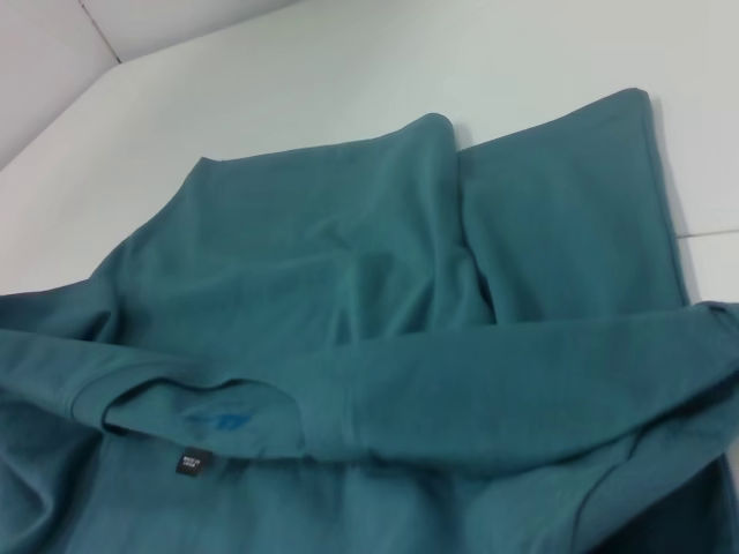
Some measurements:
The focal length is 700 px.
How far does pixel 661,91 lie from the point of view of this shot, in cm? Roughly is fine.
The distance from the camera to pixel 661,91 is 47 cm.
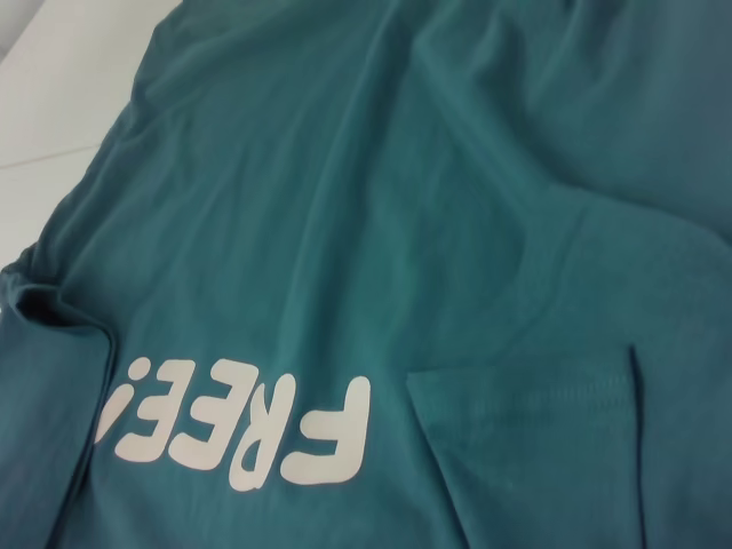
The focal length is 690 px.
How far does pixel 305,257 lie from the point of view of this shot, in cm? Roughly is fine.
The distance from the camera to pixel 305,257 is 35 cm.
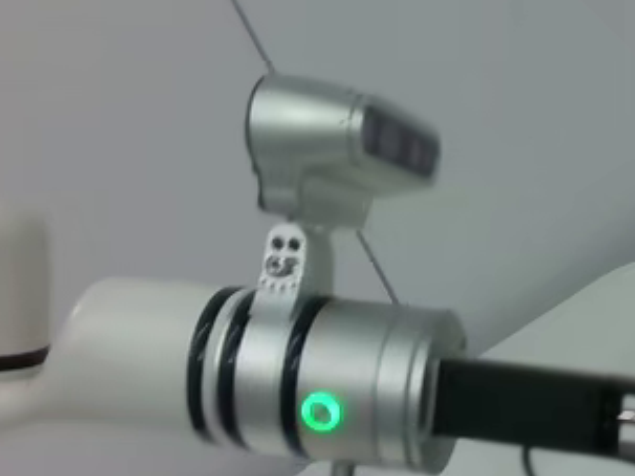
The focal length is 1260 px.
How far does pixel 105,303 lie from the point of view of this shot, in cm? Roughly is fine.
The distance from the camera to pixel 105,303 is 49 cm.
